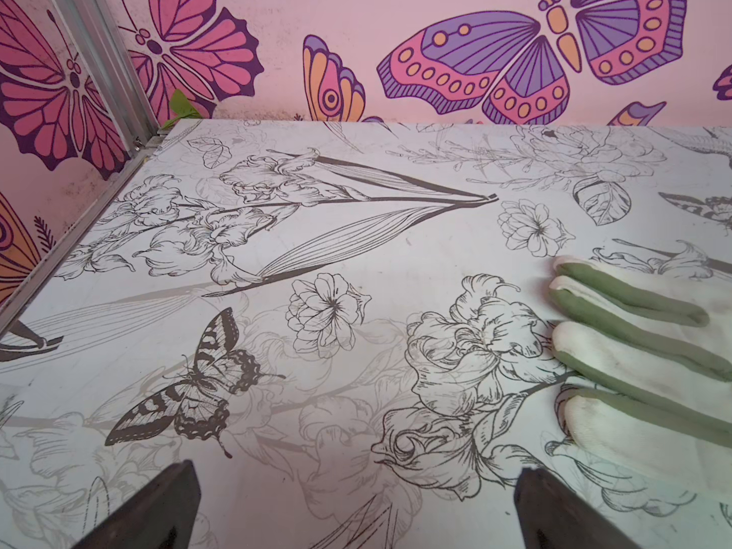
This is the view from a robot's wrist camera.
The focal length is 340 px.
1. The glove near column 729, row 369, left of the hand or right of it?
Confirmed: right.
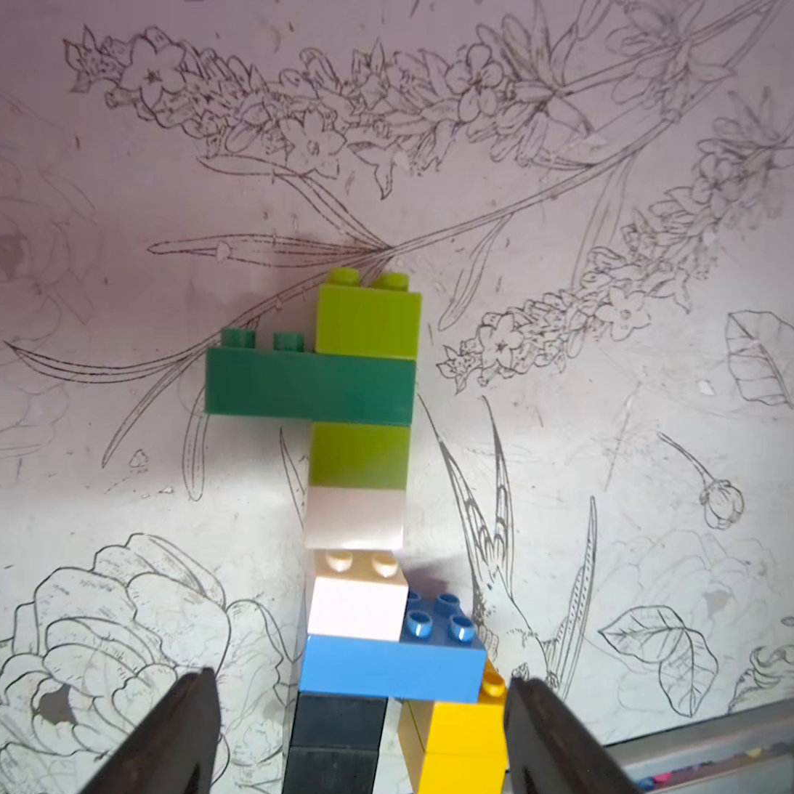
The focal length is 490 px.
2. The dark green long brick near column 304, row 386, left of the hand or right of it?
Confirmed: left.
